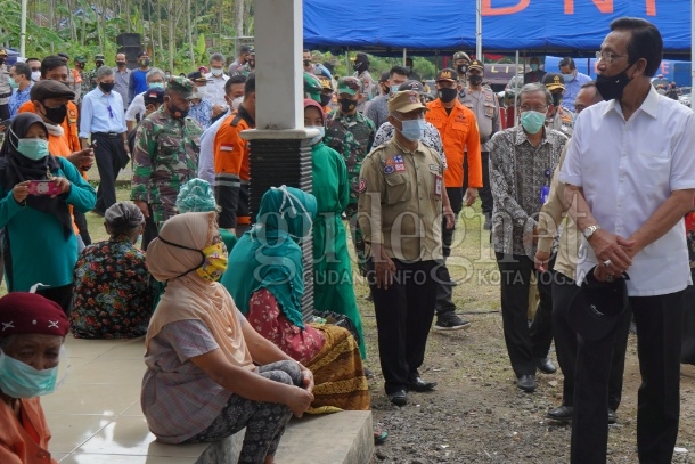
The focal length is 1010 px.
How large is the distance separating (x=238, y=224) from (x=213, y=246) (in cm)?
300

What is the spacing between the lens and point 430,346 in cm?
792

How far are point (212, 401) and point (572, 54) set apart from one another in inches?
551

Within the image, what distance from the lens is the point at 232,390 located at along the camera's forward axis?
394 centimetres

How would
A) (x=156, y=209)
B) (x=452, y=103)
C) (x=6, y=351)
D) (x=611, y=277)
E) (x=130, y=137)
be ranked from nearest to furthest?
(x=6, y=351) → (x=611, y=277) → (x=156, y=209) → (x=452, y=103) → (x=130, y=137)

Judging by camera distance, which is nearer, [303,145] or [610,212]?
[610,212]

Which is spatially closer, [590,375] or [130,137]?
[590,375]

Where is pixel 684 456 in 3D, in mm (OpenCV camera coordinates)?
(1794, 1198, 5287)

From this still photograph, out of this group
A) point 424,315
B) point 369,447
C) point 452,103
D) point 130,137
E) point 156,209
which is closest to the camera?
point 369,447

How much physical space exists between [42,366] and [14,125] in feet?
10.7

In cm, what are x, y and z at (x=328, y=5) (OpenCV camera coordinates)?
(-31, -385, 1730)

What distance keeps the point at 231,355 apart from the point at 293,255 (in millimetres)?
1270

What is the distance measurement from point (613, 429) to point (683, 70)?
22203 mm

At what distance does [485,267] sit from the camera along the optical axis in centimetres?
1122

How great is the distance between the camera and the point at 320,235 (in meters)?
6.50

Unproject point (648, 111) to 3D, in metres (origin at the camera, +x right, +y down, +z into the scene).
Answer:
(1.32, -0.53, 4.38)

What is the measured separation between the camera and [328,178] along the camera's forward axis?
6.61 meters

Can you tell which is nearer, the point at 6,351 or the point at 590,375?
the point at 6,351

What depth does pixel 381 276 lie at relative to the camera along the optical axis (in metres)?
6.17

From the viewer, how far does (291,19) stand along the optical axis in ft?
19.4

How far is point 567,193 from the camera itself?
4.59 meters

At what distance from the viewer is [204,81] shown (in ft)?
54.0

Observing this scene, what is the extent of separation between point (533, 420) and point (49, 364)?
3.67 metres
